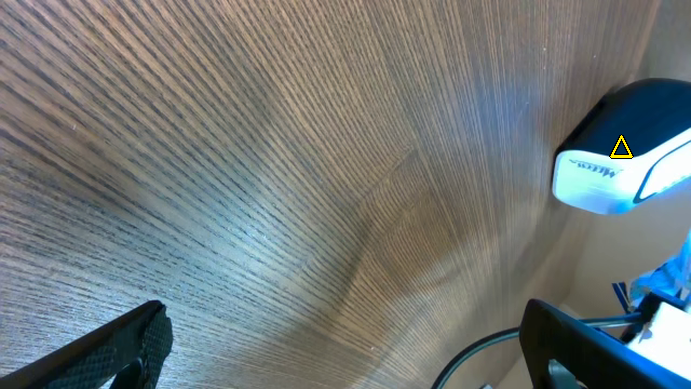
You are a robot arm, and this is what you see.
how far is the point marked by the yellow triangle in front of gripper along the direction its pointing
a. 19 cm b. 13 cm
a
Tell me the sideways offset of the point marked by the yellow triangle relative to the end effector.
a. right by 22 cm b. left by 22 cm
a
